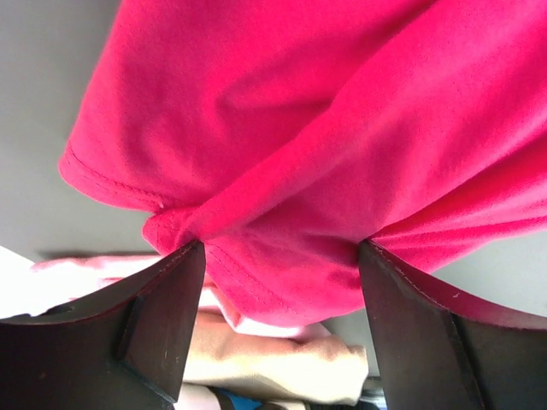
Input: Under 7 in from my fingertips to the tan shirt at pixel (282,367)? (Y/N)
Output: Y
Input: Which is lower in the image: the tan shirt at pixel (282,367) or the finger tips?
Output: the tan shirt at pixel (282,367)
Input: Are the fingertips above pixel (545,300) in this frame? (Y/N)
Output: Y
